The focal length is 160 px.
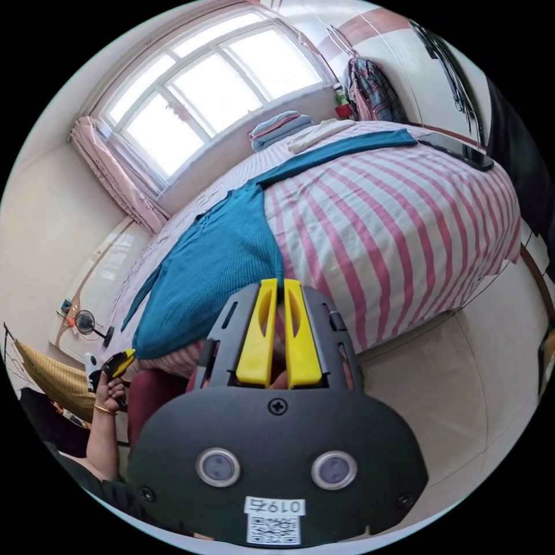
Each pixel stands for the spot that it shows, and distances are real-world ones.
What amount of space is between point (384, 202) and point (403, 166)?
17.3 centimetres

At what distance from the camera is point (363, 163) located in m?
0.366

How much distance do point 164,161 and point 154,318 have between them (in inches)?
141.60

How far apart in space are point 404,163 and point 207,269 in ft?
2.152

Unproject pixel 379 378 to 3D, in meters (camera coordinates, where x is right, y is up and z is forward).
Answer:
(0.552, -0.534, 0.709)

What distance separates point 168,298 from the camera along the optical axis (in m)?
0.551

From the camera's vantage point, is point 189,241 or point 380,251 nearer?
point 380,251

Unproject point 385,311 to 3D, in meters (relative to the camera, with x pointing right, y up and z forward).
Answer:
(0.221, -0.062, 0.294)

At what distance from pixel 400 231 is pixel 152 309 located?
0.916 m

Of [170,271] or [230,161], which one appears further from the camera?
[230,161]

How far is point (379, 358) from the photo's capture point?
0.773 m

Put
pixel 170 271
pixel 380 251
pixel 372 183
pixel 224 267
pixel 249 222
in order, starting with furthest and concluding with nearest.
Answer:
pixel 170 271, pixel 249 222, pixel 224 267, pixel 372 183, pixel 380 251

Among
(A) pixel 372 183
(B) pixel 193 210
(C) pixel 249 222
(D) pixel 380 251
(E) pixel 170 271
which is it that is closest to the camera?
(D) pixel 380 251

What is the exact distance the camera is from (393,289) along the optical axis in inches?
10.29

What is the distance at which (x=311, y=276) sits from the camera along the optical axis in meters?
0.286

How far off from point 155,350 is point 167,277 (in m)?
0.403

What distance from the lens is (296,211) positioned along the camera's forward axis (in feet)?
1.372

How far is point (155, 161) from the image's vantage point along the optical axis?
2.152m

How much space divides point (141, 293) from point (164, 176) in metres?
2.996

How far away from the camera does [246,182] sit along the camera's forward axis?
2.986 ft

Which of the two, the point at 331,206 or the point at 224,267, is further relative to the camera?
the point at 224,267

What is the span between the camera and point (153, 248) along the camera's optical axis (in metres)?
1.887

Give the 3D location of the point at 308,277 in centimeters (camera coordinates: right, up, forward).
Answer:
(5.0, 0.9, 28.7)
